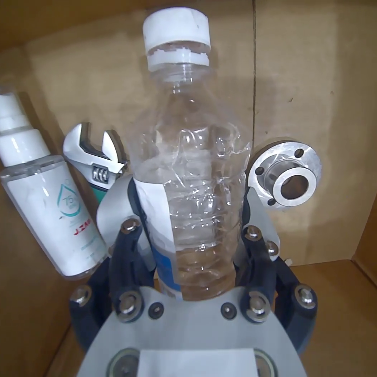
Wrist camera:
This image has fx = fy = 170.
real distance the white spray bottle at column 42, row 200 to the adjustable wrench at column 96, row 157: 4.5cm
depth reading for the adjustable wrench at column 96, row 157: 12.0cm
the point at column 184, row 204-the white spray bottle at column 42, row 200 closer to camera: The point at column 184, row 204
